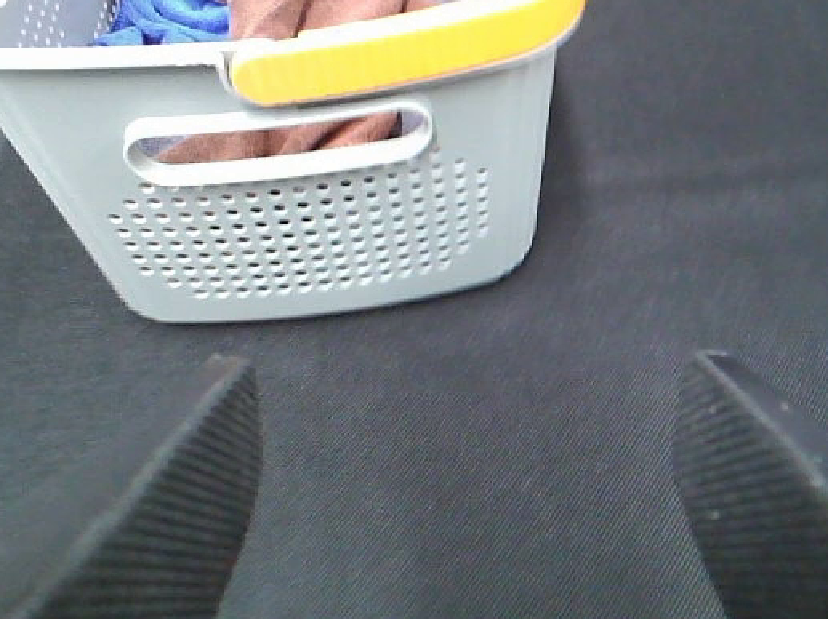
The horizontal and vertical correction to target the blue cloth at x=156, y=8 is 181mm to the left and 12mm up.
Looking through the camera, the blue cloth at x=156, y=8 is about 482mm away.
